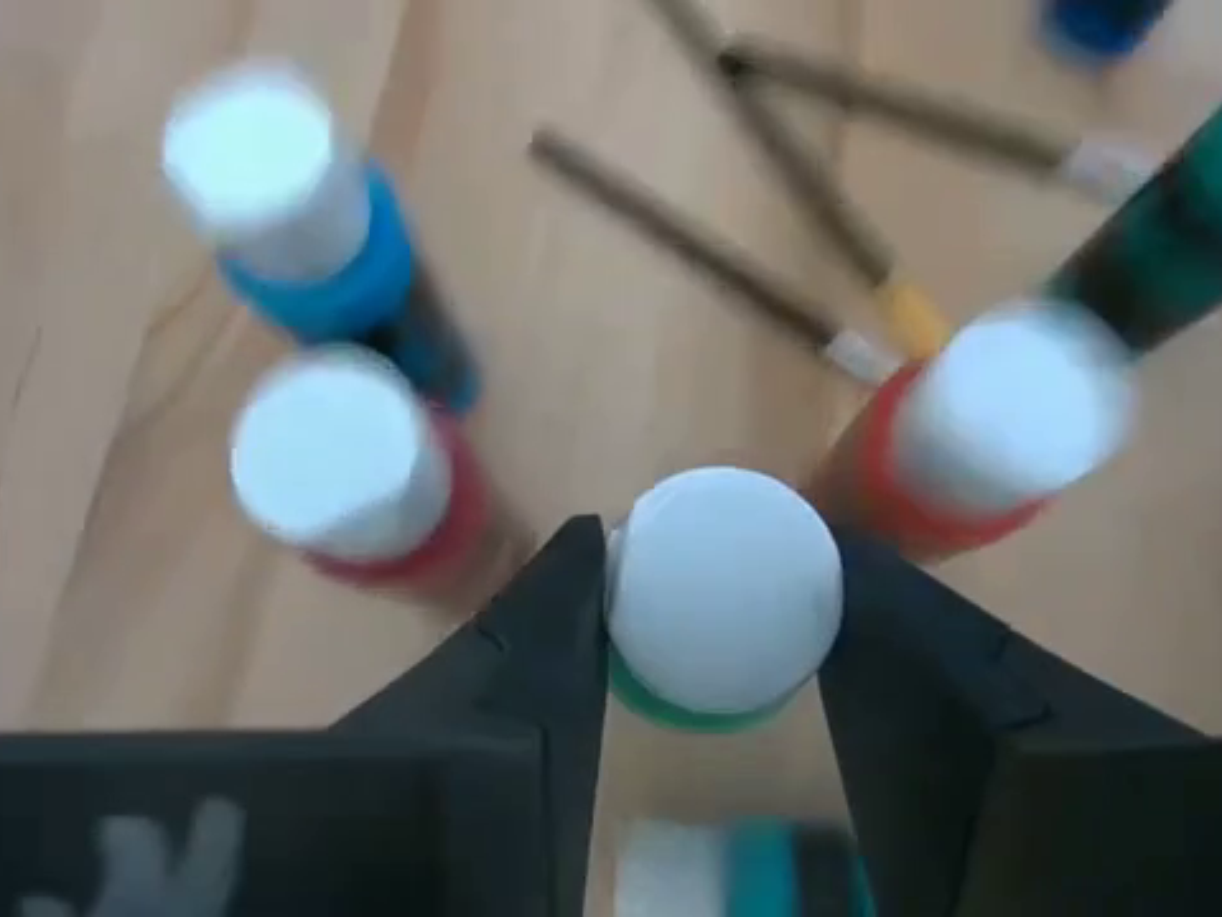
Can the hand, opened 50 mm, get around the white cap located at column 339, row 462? Yes.
